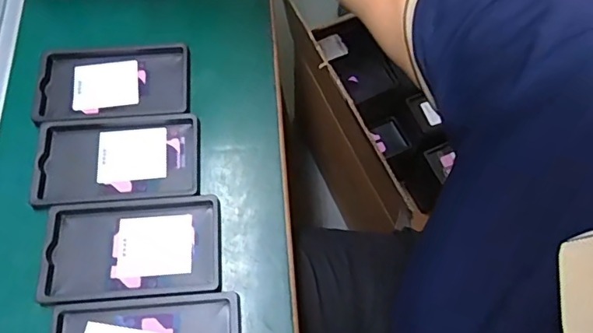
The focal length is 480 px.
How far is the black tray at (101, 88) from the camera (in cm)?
52.7
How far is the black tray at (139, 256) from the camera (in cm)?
45.0
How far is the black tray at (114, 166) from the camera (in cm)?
48.8
